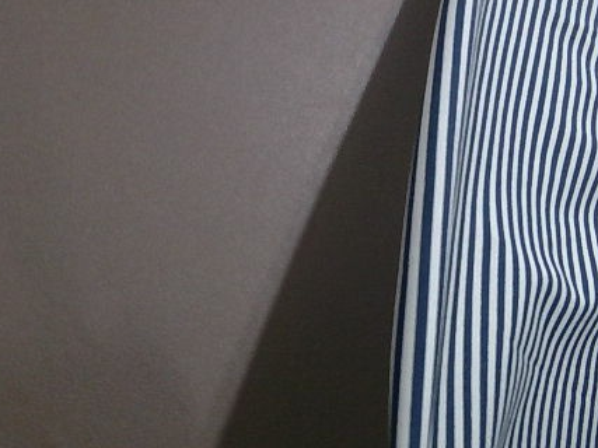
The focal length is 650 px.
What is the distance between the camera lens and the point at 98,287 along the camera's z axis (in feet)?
0.631

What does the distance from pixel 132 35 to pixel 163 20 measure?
1.2 cm

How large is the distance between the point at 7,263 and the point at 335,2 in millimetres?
146

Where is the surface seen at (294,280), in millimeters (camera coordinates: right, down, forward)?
(-1, 19, 218)

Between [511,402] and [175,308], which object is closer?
[175,308]

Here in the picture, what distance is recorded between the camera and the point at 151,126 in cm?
20.8

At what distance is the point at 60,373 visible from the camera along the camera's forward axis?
183 millimetres

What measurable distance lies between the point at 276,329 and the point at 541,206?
4.94 inches

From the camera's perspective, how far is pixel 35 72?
0.654 ft

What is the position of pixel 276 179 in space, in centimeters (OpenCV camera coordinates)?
(-0.7, -1.5, 22.1)

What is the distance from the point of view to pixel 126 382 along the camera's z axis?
190 mm

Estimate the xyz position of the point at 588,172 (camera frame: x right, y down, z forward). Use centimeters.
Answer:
(12.5, -2.2, 27.3)

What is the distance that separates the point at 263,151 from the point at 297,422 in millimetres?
89

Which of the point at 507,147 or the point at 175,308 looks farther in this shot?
the point at 507,147

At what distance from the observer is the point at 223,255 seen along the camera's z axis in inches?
8.22

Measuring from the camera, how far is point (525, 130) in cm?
26.8

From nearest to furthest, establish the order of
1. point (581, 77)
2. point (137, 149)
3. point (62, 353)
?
1. point (62, 353)
2. point (137, 149)
3. point (581, 77)

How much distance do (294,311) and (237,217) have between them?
1.41 inches

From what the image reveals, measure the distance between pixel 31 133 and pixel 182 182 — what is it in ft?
0.143

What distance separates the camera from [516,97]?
0.270m

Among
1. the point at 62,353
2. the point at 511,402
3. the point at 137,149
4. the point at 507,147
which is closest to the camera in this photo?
the point at 62,353

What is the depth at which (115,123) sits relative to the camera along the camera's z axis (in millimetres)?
205

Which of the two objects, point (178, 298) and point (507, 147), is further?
point (507, 147)
